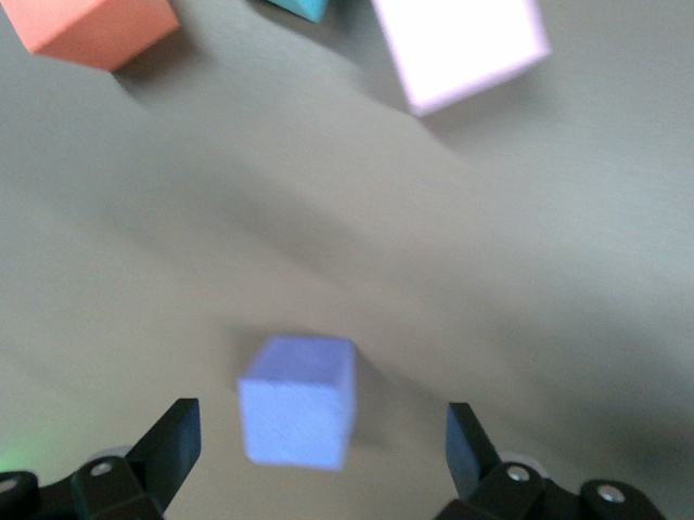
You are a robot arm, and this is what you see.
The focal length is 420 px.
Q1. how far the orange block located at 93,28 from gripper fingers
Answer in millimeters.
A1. About 233 millimeters.

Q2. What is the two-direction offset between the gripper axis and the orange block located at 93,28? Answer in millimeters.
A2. Left by 126 millimeters / up by 182 millimeters.

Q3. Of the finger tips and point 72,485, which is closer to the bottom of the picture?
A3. Point 72,485.

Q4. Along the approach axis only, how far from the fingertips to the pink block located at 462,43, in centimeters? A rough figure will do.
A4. About 3 centimeters.

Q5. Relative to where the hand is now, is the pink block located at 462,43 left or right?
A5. Right.

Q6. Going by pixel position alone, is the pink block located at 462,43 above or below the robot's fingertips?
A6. Above.

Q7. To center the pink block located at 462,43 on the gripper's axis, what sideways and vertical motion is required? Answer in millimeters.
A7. Right by 59 millimeters / up by 156 millimeters.

